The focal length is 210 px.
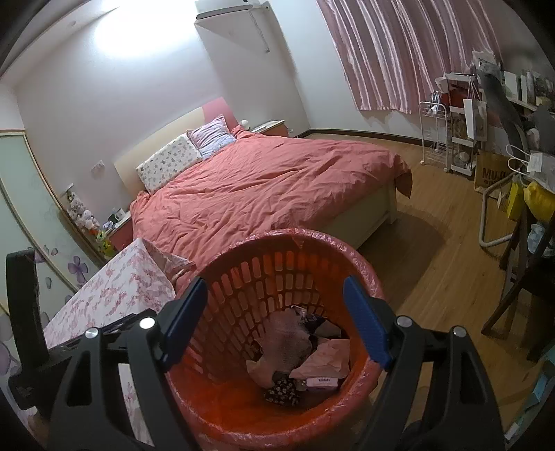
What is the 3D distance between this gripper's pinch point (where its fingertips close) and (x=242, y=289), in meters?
0.240

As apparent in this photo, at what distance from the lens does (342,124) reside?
2.511m

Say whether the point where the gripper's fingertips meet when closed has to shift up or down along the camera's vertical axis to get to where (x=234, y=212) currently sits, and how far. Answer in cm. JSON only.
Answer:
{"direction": "up", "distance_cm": 10.3}

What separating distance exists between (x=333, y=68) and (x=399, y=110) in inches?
38.61

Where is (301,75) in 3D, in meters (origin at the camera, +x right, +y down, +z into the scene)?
(0.355, -2.122, 2.425)

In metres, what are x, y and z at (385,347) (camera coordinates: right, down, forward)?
(0.041, 0.046, 0.063)

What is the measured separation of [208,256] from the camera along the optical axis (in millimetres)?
740

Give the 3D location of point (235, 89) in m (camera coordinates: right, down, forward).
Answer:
(-0.510, -1.729, 2.250)

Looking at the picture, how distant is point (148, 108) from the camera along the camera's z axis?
180.6 centimetres

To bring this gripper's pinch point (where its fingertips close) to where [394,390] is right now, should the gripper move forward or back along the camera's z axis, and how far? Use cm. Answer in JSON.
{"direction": "back", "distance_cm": 8.8}

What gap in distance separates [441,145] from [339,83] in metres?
1.400

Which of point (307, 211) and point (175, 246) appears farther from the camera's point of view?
point (175, 246)

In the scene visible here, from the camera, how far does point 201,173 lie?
5.673 ft

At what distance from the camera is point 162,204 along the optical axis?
5.039 feet

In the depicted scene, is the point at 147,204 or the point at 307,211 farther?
the point at 147,204

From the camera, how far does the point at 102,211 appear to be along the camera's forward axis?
6.183 feet

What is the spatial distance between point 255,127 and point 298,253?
2.644 m

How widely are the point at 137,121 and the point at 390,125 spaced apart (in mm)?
2831

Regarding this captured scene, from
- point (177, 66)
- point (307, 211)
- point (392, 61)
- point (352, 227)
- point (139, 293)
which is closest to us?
point (139, 293)

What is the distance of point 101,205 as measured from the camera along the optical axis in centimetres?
186.1

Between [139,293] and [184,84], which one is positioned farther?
[184,84]

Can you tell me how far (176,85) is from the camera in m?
1.872

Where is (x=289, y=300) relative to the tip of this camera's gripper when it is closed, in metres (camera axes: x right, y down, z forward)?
(0.023, 0.103, 0.256)

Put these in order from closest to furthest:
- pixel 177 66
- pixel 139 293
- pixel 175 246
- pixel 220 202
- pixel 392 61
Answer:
1. pixel 139 293
2. pixel 175 246
3. pixel 220 202
4. pixel 392 61
5. pixel 177 66

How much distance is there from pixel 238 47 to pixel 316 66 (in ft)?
3.470

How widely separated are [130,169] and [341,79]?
2635 mm

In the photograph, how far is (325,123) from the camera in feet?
8.970
